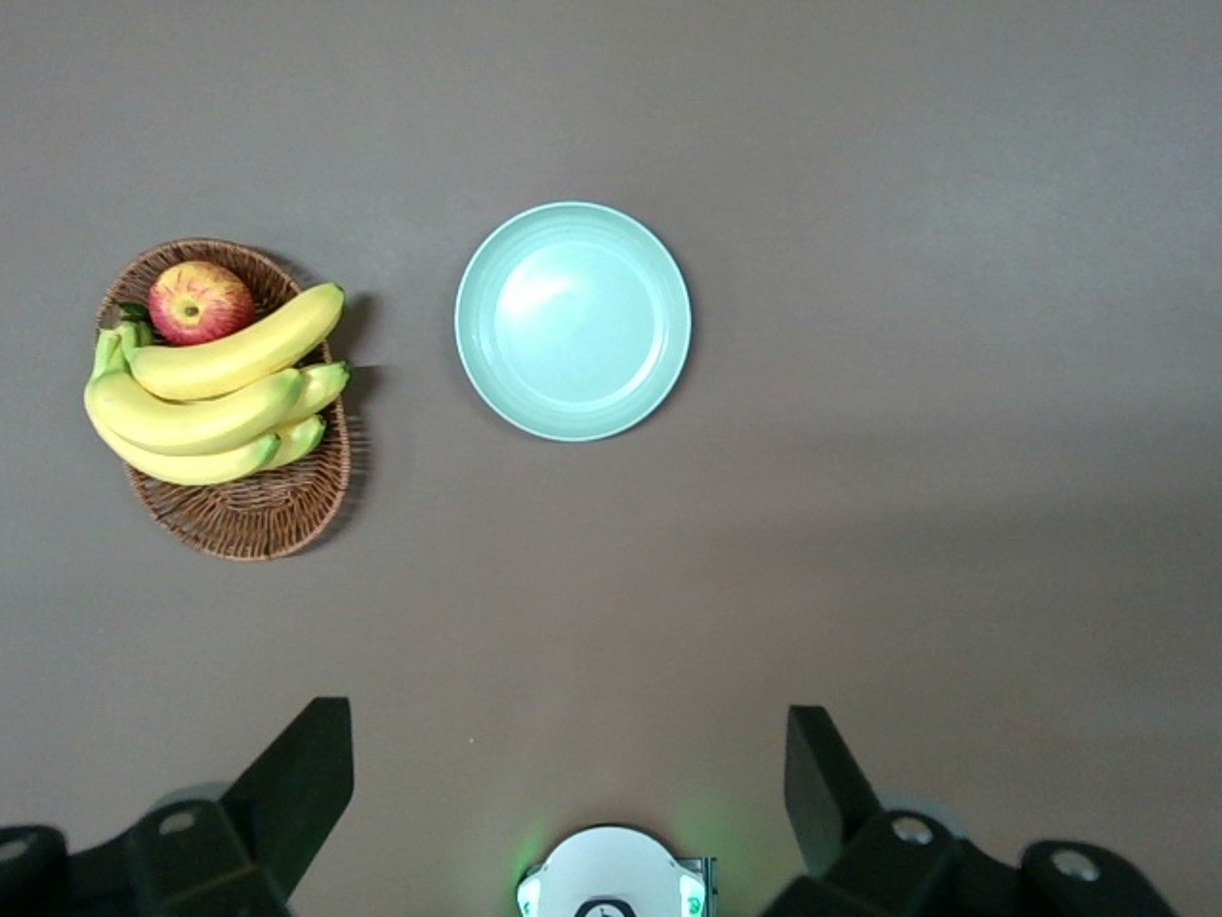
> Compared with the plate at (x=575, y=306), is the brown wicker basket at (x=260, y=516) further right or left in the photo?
Left.
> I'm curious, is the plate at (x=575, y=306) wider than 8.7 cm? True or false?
True.
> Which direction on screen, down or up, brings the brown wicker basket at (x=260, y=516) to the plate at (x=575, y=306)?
Up.
